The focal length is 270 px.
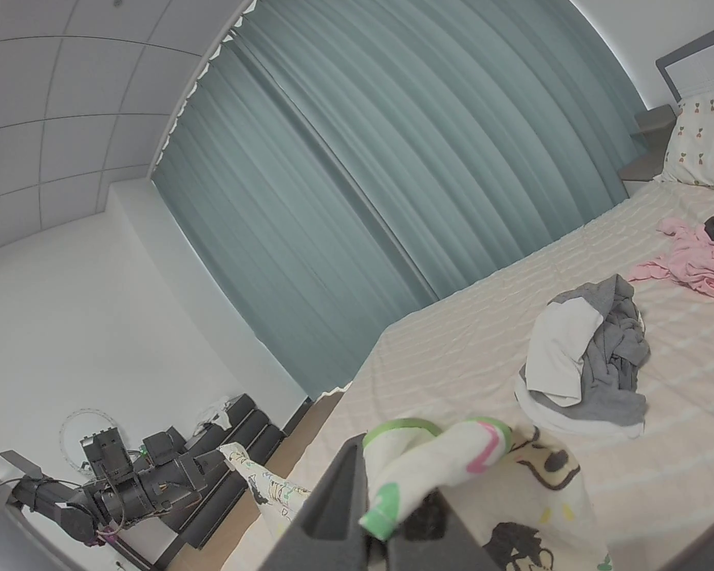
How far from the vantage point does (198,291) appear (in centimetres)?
224.0

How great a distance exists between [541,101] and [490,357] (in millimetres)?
1326

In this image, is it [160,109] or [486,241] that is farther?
[160,109]

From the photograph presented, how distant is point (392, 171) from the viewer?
1470mm

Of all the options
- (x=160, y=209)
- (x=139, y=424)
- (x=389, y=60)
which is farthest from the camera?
(x=160, y=209)

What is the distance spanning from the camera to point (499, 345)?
0.716 meters

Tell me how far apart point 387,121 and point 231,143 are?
1.234 metres

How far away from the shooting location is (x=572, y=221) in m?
1.165

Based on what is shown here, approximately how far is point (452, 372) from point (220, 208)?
2167 mm

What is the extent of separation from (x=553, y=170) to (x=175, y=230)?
10.055ft

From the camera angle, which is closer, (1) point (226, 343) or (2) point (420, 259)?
(2) point (420, 259)

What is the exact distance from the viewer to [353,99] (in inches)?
55.03

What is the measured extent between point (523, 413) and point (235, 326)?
241.3cm

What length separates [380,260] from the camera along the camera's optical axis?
1.689m

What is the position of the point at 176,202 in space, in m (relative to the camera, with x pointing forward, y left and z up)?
(2.285, 1.775, 0.829)

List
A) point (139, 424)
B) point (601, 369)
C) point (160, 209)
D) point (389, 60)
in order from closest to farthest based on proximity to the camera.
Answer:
point (601, 369) < point (389, 60) < point (139, 424) < point (160, 209)

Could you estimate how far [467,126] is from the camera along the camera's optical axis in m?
1.228

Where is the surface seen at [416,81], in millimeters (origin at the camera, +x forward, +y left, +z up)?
(1234, -316, 1124)

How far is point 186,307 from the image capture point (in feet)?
6.869

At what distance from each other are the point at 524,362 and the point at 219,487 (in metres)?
2.146

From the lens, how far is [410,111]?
1310mm

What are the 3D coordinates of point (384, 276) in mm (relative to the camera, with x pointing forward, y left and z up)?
(1715, -181, 59)

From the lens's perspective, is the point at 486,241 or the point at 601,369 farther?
the point at 486,241
